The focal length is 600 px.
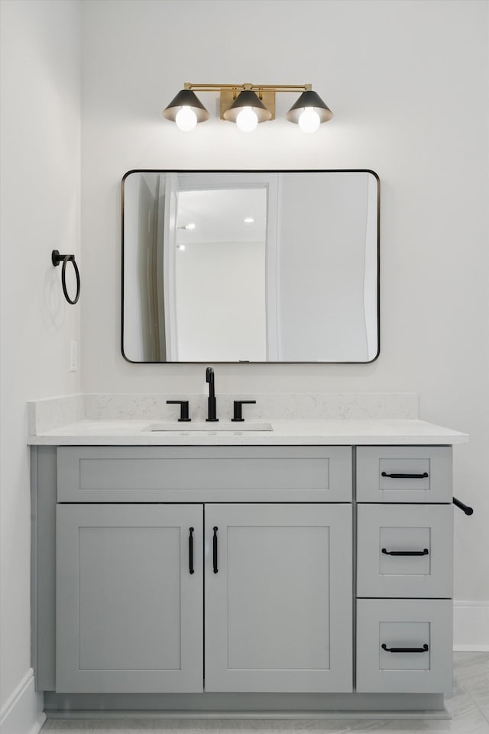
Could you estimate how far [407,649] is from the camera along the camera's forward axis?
6.25 feet

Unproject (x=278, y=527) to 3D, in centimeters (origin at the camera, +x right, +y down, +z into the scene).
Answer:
(11, 51, 192)

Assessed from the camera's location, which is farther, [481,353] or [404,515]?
[481,353]

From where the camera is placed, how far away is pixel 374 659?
191 cm

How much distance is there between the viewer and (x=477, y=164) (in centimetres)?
246

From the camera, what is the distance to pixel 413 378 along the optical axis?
2.48 metres

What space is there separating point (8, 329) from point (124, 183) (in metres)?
0.98

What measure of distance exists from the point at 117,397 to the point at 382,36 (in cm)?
185

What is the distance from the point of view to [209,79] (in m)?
2.48

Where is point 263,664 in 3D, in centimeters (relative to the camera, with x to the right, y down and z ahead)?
(6, 95, 192)

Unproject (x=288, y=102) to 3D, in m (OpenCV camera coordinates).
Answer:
(0.18, -1.09, 2.48)

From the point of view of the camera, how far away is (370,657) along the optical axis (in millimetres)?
1908

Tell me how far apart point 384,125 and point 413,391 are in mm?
1107

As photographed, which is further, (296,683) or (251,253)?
(251,253)

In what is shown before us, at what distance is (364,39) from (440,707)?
2.54m

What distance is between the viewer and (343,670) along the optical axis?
1914mm

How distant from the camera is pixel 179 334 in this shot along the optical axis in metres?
2.48

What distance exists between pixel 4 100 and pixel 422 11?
175 centimetres

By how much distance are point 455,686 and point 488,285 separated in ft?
5.05

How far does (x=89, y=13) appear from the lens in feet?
8.13

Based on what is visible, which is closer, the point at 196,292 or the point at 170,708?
the point at 170,708
